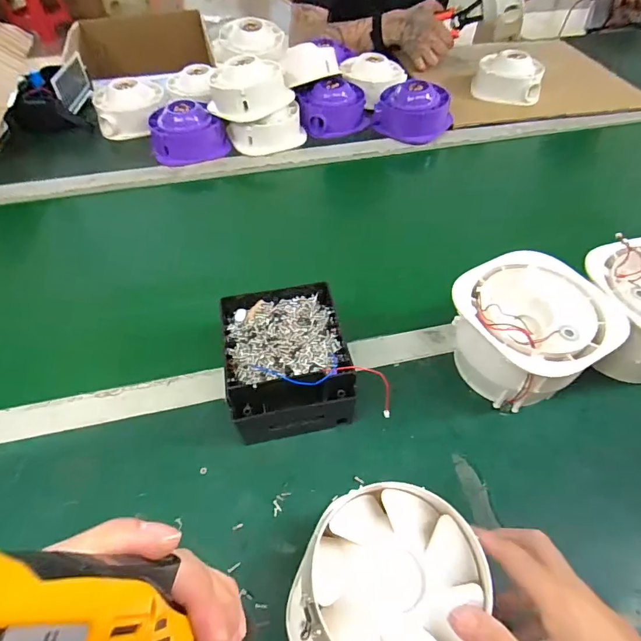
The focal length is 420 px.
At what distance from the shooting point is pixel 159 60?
153.9 centimetres

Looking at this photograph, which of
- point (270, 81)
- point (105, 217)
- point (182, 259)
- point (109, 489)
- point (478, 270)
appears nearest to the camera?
point (109, 489)

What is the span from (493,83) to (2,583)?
3.663 feet

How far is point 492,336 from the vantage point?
0.389 meters

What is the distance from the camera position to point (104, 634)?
0.104m

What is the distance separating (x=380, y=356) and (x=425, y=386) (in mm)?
60

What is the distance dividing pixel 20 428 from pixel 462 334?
0.459m

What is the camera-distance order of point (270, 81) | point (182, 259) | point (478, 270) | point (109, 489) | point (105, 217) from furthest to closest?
1. point (182, 259)
2. point (105, 217)
3. point (270, 81)
4. point (478, 270)
5. point (109, 489)

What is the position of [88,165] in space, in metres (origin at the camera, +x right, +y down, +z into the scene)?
(-0.476, -0.318, 0.859)

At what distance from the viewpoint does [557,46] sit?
1.268 metres

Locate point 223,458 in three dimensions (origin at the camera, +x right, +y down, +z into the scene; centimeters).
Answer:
(-9.4, 13.4, 40.6)

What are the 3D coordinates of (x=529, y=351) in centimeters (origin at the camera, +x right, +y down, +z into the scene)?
(19.1, 2.8, 38.3)

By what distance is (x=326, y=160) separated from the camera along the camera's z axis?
2.550ft

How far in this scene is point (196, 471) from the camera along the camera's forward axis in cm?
39.9

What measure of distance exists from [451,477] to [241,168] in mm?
600

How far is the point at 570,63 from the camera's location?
1.226 m

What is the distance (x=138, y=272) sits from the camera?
2.894ft

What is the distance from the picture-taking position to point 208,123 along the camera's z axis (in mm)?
751

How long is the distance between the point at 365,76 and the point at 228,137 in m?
0.331

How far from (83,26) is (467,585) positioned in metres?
1.922

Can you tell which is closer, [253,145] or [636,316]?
[636,316]

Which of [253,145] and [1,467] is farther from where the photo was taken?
[253,145]
